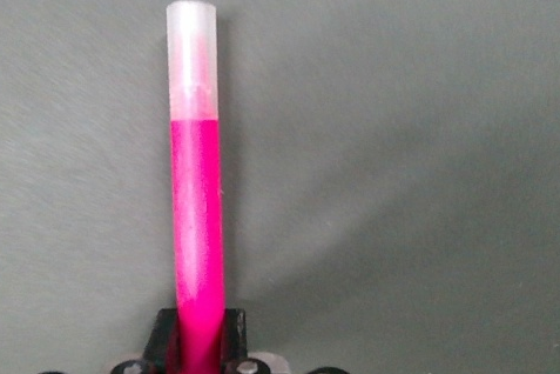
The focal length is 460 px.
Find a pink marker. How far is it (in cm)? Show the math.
Location: (196, 227)
Edges: (173, 208), (222, 207)
Apparent size = √((222 − 173)² + (208 − 207)²) = 49 px
True size ≈ 1.5 cm
Depth = focal length × true size / apparent size = 460 × 1.5 / 49 = 14.1 cm
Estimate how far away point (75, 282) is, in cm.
16.6
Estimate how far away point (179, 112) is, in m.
0.14
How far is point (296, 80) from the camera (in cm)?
15.9
